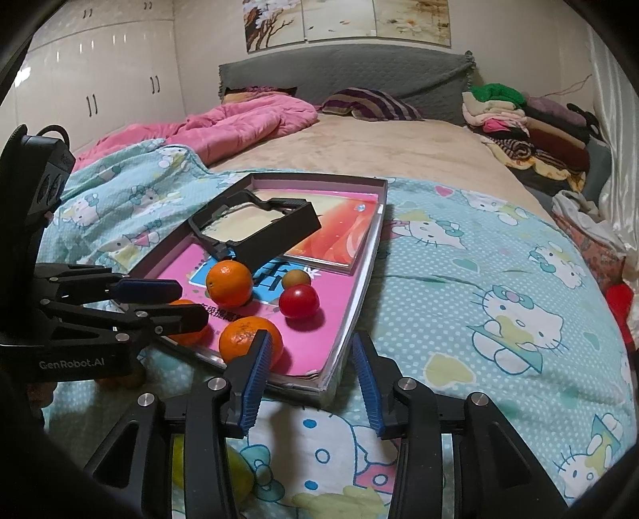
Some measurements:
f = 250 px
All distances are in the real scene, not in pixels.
**I'd like to know the distance between the point at 337,474 and the point at 294,280.**
about 5.6 inches

**Give me the depth of the point at 319,227.**
about 10.6 inches

**How far away does the point at 337,474 sit from the point where this was shot?**
about 3.6 inches

**In terms of depth, which comes first from the camera: the point at 152,238 or the point at 391,460?**
the point at 391,460

